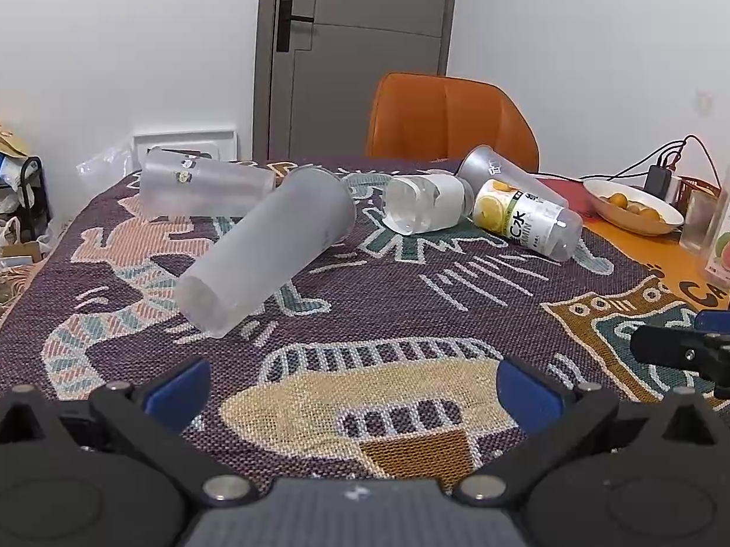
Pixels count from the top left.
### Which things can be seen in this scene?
There are frosted cups, labelled plastic containers, a patterned woven cloth, a chair, a door, a bowl of orange fruit, some cables and a gripper.

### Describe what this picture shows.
A robot gripper faces a table covered with a patterned woven cloth, where several translucent cups and bottle-like containers lie on their sides.

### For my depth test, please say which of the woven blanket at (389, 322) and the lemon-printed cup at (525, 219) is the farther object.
It's the lemon-printed cup.

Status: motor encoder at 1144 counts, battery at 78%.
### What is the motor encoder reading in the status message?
The motor encoder reads 1144 counts.

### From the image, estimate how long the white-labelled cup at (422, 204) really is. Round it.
It's about 4 inches long.

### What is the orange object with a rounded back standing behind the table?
It is a chair.

